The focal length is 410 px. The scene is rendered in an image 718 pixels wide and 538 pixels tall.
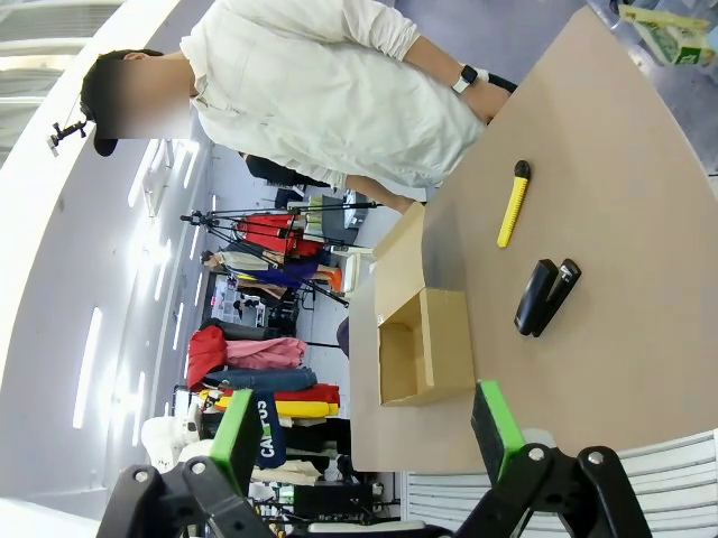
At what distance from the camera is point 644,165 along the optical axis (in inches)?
14.99

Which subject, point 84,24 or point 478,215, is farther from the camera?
point 84,24

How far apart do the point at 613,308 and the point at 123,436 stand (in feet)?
16.89

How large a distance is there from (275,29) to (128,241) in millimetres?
4104

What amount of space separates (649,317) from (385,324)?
595mm

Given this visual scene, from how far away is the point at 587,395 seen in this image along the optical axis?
43.4 cm

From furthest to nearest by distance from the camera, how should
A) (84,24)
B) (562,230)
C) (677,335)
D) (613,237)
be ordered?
1. (84,24)
2. (562,230)
3. (613,237)
4. (677,335)

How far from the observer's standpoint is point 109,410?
3568 millimetres

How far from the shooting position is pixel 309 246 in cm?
428.2

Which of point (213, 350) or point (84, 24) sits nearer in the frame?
point (213, 350)

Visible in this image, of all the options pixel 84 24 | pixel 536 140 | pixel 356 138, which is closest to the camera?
pixel 536 140

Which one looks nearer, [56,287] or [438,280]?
[438,280]

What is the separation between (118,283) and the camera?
12.424ft

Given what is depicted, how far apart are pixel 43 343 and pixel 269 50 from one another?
2594 millimetres

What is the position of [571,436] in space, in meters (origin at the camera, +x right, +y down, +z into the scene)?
(0.271, 0.205, 0.445)

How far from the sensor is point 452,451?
0.70 m

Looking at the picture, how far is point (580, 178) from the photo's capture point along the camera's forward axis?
486mm

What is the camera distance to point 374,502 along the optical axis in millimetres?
3012

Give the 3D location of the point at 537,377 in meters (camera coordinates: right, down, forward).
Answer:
(0.253, 0.143, 0.528)

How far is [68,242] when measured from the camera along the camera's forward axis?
2.48 meters

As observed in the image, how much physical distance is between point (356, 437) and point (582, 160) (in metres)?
1.03

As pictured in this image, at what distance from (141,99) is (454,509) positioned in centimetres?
116.0

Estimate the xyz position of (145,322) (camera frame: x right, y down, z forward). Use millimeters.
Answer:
(-2938, 629, 5020)
